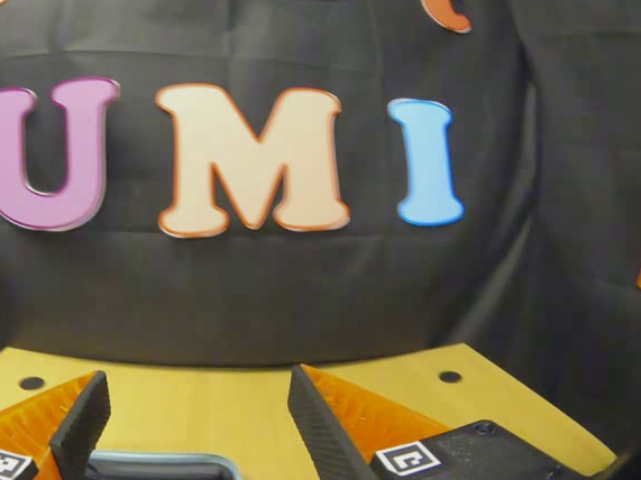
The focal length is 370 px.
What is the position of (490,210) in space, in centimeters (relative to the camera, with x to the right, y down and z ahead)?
(44.2, -7.4, 84.5)

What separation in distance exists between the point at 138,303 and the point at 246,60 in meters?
0.574

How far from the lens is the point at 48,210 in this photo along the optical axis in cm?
50.5

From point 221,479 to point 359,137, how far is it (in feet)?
2.234

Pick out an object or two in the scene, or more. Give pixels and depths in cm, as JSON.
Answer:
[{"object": "light wooden tabletop", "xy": [195, 409], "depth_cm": 52.7}]

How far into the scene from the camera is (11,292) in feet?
1.691

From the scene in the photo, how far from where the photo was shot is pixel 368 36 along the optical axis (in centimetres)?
67.4

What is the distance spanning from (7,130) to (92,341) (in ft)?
1.703

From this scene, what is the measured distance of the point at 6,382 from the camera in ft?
1.402

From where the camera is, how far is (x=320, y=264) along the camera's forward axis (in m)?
0.707

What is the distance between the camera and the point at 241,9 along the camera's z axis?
1.876ft

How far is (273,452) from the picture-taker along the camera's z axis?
0.451 m

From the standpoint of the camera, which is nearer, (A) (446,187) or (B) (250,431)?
(B) (250,431)

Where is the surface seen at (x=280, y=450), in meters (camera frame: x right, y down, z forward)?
(-0.029, 0.358, 0.458)

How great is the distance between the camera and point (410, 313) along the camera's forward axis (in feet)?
2.670

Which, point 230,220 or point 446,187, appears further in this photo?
point 446,187

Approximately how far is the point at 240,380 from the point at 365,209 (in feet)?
1.488
